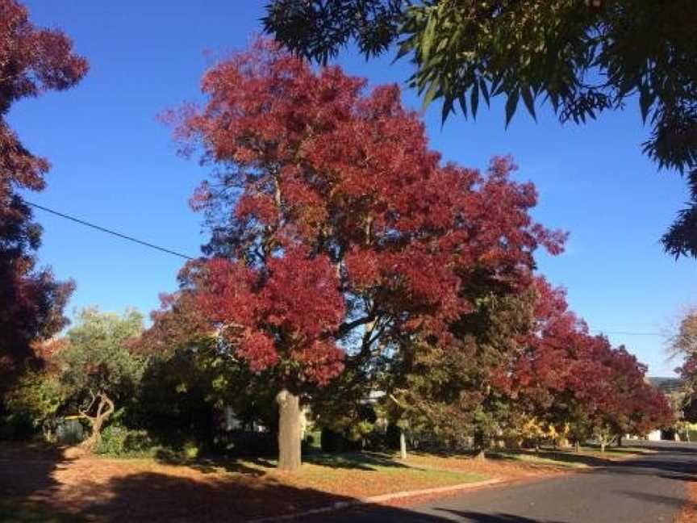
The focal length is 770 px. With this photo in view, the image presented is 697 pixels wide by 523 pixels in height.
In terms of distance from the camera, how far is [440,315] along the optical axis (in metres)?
19.3

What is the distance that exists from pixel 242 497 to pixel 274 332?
12.6 feet

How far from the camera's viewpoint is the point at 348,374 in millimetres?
24109

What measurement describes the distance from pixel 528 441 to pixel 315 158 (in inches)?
1792

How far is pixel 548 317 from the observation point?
40.3 meters

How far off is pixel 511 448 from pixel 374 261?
3932cm

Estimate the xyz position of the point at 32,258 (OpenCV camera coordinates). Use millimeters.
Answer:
(-6238, -56, 15289)

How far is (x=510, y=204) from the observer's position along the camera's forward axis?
25.3 m

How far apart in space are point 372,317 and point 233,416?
1469 cm

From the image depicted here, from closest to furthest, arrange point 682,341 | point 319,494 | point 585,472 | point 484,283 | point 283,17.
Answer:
1. point 283,17
2. point 319,494
3. point 484,283
4. point 585,472
5. point 682,341

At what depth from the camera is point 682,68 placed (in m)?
3.42

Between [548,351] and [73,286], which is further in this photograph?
[548,351]

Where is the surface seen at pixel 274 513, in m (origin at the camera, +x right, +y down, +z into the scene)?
(-1.48, 5.07, 15.56)

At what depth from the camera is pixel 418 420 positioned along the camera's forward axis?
26547 mm

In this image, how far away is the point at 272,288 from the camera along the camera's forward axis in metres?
17.3

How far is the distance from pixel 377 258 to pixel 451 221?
310 cm

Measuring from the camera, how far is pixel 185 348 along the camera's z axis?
22078mm

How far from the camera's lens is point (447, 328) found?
2359 cm

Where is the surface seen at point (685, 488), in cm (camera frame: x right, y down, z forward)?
(1080, 728, 2483)

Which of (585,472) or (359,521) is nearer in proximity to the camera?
(359,521)

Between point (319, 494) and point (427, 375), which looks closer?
point (319, 494)

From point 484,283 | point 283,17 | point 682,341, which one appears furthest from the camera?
point 682,341

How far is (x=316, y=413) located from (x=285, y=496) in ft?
31.4
